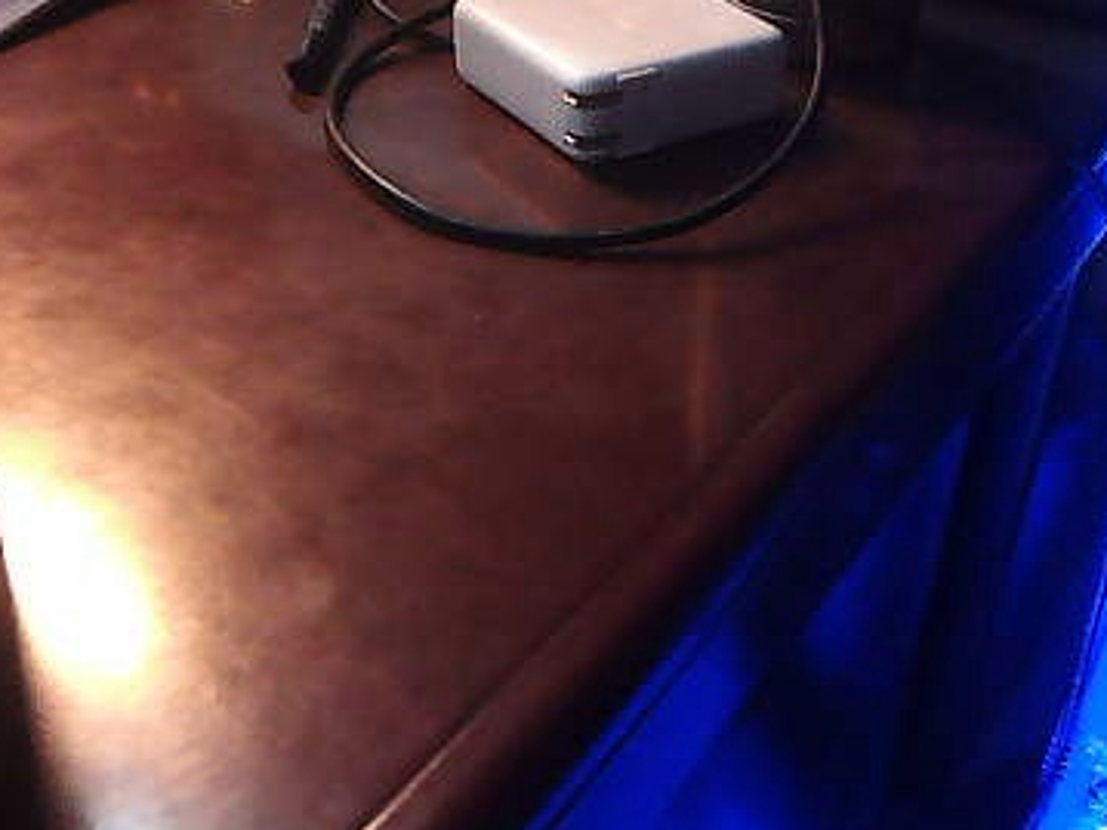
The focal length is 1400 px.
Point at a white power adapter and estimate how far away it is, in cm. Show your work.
Location: (621, 60)
Edge pixels: (476, 87), (777, 33)
Size in the image = √((777 - 476)² + (87 - 33)²) = 306 px
Actual size ≈ 9.5 cm
Depth = focal length × actual size / size in the image = 1400 × 9.5 / 306 = 43.5 cm
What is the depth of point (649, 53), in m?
0.411
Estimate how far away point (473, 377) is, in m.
0.323
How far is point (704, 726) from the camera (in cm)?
29.5
